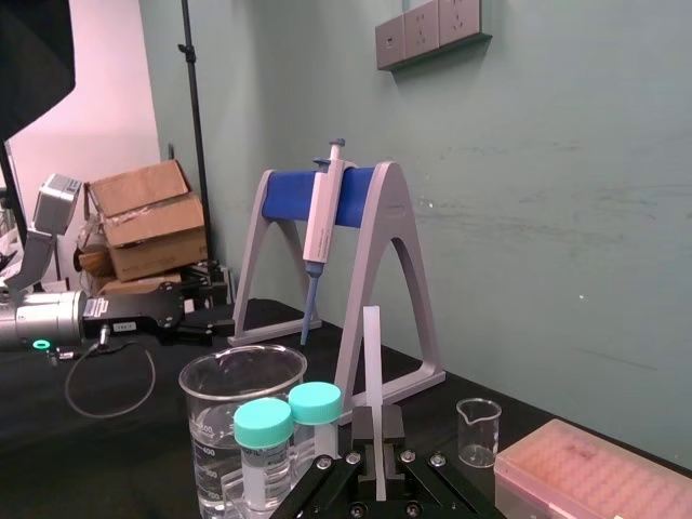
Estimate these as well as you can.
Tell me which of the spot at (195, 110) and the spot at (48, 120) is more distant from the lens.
spot at (48, 120)
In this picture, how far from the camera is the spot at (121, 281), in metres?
1.76
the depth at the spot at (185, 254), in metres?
1.84
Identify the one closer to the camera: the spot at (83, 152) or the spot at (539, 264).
spot at (539, 264)
